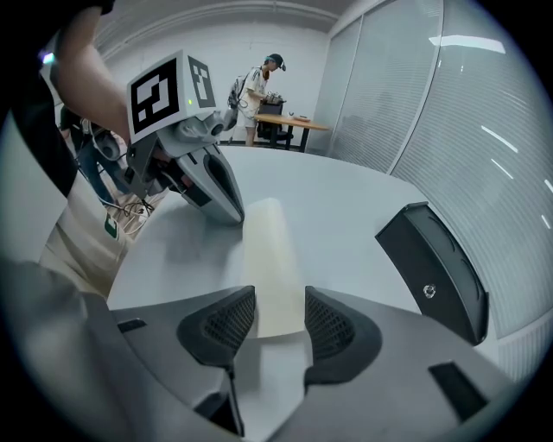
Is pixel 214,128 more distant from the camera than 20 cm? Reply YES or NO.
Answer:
NO.
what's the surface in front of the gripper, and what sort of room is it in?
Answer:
It's a smooth white table in an indoor room that looks like an office or lab.
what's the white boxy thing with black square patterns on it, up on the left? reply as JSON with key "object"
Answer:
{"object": "fiducial marker cube"}
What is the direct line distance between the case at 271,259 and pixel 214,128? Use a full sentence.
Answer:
A string stretched from the case at 271,259 to pixel 214,128 would measure 16.3 cm.
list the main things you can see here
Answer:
I can see two grippers, a marker cube, a pale strip-like object, a black case, a white table, a wooden table, and people in the background.
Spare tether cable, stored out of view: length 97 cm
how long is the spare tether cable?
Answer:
The spare tether cable is 97 cm long.
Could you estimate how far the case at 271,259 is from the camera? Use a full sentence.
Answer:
The camera is separated from the case at 271,259 by 13.2 cm.
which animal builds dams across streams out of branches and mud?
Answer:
Beavers build dams out of branches and mud.
